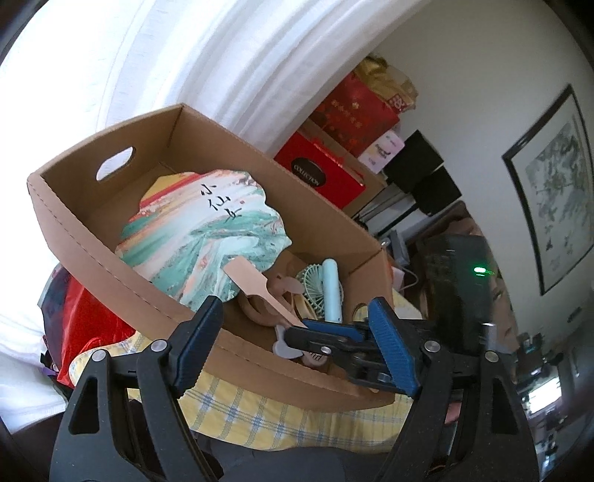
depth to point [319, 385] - 15 cm
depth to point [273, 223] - 27 cm
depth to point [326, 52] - 22 cm
